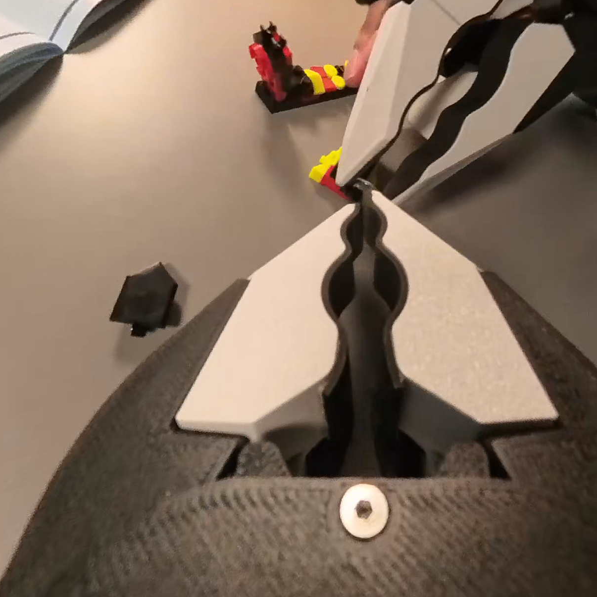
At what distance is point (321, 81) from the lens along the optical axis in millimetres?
197

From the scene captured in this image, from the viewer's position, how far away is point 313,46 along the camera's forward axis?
221 mm

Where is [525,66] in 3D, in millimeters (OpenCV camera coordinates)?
(88, -90, 128)

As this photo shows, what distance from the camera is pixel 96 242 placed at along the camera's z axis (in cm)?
15.2

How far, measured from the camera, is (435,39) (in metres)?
0.118

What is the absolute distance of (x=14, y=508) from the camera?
12.6 centimetres

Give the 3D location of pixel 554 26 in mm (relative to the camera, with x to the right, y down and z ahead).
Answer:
(98, -104, 123)

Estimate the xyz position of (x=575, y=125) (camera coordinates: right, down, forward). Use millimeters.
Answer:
(238, -149, 284)

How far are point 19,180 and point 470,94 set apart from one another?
16.8cm

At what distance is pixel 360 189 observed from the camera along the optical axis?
0.149m

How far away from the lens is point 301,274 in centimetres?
9.8

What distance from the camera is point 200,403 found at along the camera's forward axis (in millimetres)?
75

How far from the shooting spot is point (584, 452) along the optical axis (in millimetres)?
58
